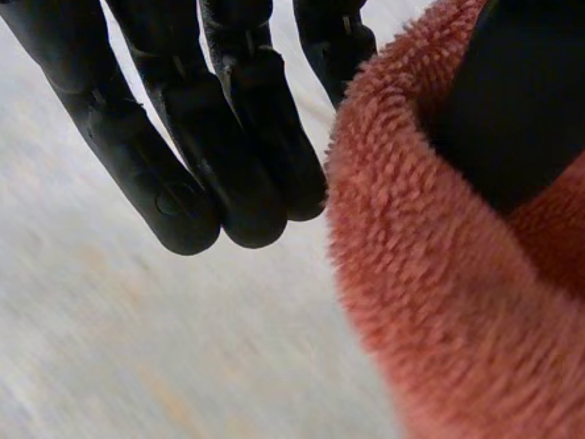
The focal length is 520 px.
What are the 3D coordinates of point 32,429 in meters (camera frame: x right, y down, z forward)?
(-0.266, 0.215, 0.523)

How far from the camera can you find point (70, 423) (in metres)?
0.52

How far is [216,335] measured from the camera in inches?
20.92

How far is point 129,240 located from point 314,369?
0.25 meters

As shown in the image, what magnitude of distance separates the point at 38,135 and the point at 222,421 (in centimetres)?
41.5

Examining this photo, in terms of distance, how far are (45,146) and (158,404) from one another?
0.34 meters

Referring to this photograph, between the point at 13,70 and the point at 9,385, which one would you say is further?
the point at 13,70

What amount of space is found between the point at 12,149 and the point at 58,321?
23.1cm

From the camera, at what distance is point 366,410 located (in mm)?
478

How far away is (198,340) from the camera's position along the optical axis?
0.53m

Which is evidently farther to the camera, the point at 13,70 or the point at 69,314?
the point at 13,70

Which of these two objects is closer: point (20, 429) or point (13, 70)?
point (20, 429)

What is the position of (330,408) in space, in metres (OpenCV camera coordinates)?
(0.036, 0.181, 0.485)

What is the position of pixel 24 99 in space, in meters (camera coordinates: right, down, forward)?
(-0.338, -0.151, 0.673)

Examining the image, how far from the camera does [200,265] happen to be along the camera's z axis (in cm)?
56.4

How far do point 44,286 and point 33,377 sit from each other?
0.325 ft

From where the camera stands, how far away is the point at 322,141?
23.90 inches

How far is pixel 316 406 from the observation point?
19.20 inches

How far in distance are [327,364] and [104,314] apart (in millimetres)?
246

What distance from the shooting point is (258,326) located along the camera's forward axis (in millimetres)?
528

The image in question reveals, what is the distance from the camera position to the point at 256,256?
21.97 inches
